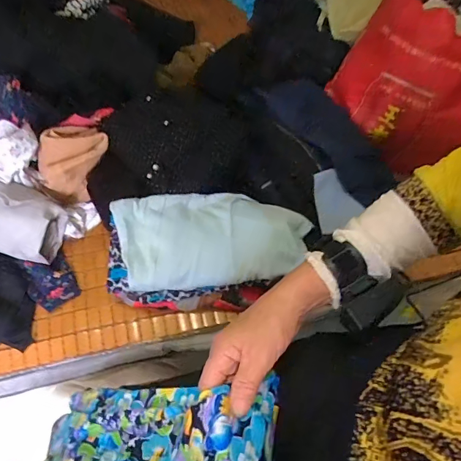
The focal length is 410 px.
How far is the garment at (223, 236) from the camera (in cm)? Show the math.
Opposite edges: (117, 235), (313, 227)
Physical size ≈ 29.3 cm
Apparent size = √((313 − 117)² + (235 − 227)²) = 196 px
Depth = focal length × physical size ÷ apparent size = 410 × 29.3 ÷ 196 = 61.3 cm
